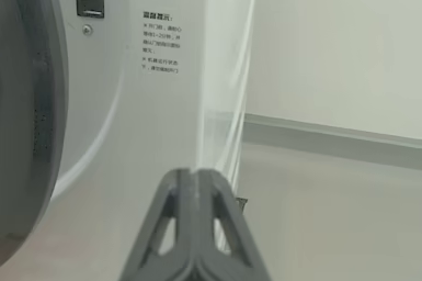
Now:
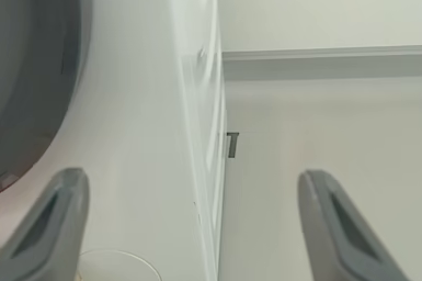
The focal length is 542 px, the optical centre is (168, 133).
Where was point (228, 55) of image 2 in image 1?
[253, 118]
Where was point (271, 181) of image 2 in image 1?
[271, 259]
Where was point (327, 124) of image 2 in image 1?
[337, 207]
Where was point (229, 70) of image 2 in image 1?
[251, 133]
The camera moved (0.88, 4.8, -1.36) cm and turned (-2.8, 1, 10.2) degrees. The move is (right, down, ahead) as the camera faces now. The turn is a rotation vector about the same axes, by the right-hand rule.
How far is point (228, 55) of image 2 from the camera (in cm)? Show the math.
Same point in image 1: (253, 118)
Lens distortion: small
Corrected for the turn = (253, 118) rotated by (2.8, -1, -10.2) degrees = (237, 78)
Parallax in y = 78 - 55 = 23 px
Pixels from centre = 78 - 133 = -55 px
Depth = (focal length * move down - pixels from centre * move ahead) / parallax = (542 * 4.8 - (-55) * (-1.36)) / 23 = (2601.6 - 74.8) / 23 = 2526.8 / 23 = 109.9 cm
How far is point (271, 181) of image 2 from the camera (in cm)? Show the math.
Same point in image 1: (271, 259)
Lens distortion: small
Corrected for the turn = (271, 259) rotated by (2.8, -1, -10.2) degrees = (278, 212)
Parallax in y = 212 - 181 = 31 px
Pixels from centre = 212 - 133 = 79 px
Depth = (focal length * move down - pixels from centre * move ahead) / parallax = (542 * 4.8 - 79 * (-1.36)) / 31 = (2601.6 - (-107.44)) / 31 = 2709.04 / 31 = 87.4 cm
